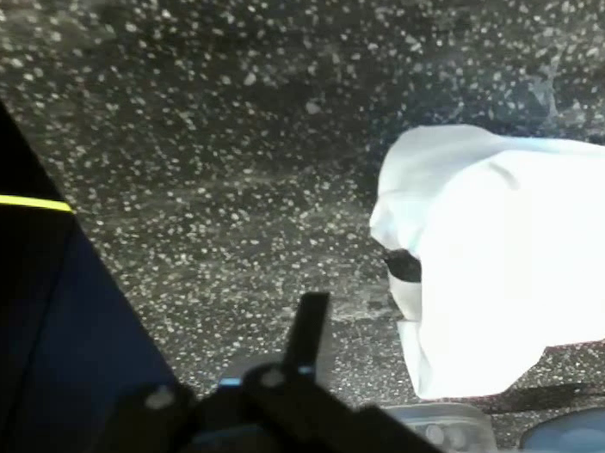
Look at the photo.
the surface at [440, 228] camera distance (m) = 0.184
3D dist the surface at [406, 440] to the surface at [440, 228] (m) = 0.103
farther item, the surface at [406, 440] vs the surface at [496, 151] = surface at [496, 151]
